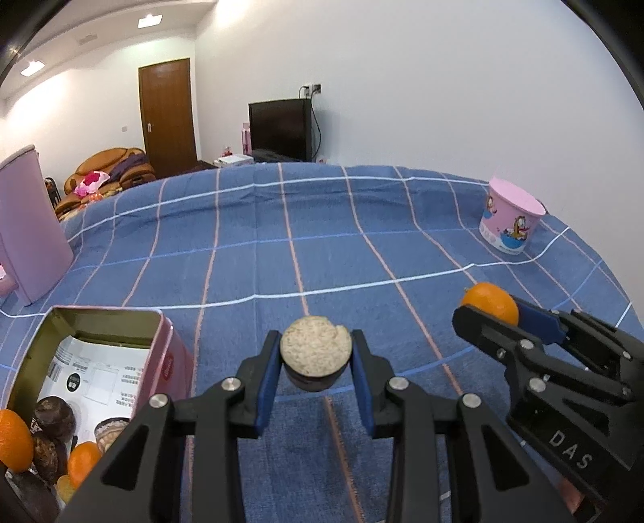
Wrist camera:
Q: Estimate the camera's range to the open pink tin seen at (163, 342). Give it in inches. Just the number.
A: 4.7
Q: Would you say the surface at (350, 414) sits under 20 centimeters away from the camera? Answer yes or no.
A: yes
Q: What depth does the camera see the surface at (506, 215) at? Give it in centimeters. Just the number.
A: 25.6
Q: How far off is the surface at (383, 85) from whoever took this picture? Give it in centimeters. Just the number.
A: 93.2
